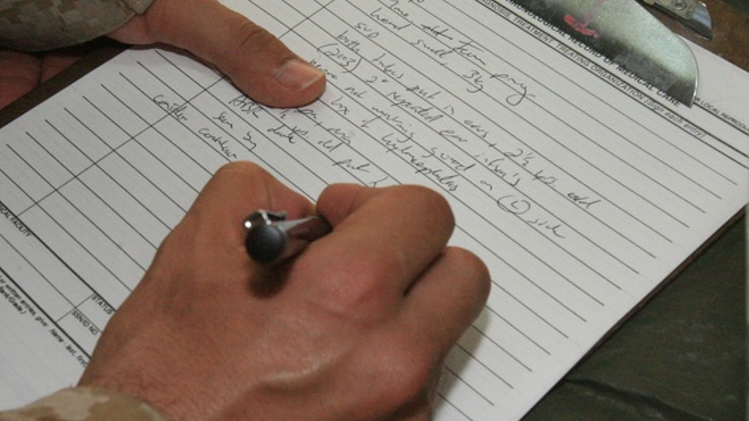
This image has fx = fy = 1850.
camera depth of the black pen:
48.0 centimeters
camera depth of the spot at (676, 105):
59.8 centimeters
camera depth of the spot at (5, 377):
54.3 centimeters
